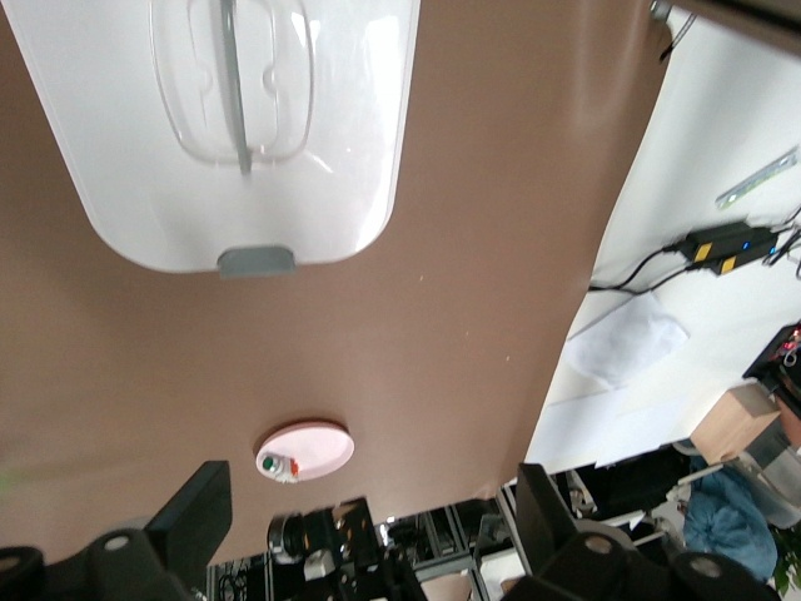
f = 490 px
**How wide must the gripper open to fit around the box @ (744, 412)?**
13.2 centimeters

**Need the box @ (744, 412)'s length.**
24.8 centimeters

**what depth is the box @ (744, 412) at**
124.6 centimeters

